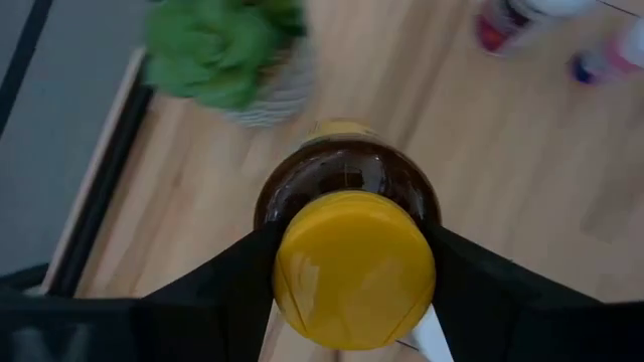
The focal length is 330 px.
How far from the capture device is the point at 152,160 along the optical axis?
1.280 feet

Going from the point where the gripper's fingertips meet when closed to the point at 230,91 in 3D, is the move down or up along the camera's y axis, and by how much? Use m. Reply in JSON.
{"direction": "up", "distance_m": 0.088}

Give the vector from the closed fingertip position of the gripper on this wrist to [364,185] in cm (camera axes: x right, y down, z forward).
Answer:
(0.4, -1.9, 0.2)

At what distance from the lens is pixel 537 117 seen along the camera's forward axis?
0.334 metres

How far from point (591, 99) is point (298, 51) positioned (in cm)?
30.6

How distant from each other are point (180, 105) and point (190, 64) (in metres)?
0.168

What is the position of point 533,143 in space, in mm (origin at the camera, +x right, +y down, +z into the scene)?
(217, -43, 335)

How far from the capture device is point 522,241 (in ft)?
1.101

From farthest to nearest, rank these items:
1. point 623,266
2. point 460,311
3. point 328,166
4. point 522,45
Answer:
point 623,266, point 522,45, point 328,166, point 460,311

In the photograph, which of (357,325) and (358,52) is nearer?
(357,325)

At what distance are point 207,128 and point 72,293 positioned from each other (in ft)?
0.850

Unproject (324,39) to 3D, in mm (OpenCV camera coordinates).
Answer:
(0, -171, 384)

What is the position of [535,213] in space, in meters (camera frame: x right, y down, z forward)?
(0.219, 0.030, 0.335)

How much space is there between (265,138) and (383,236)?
12.59 inches

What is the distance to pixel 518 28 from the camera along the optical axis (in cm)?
27.6

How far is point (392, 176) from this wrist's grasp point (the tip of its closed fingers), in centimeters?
2.7

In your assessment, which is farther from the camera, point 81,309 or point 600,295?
point 600,295

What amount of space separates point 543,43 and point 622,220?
22.8 centimetres

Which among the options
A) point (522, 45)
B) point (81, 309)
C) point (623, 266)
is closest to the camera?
point (81, 309)

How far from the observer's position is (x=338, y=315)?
92 millimetres

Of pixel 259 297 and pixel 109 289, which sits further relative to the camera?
pixel 109 289

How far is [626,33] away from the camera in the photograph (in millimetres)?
268

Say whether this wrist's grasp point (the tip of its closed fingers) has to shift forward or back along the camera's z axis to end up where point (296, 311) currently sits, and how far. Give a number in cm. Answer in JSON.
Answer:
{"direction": "back", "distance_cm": 1.8}

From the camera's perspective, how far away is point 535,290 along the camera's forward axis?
63 millimetres

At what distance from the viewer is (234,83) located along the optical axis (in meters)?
0.240

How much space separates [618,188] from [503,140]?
17.1cm

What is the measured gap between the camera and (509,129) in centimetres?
33.5
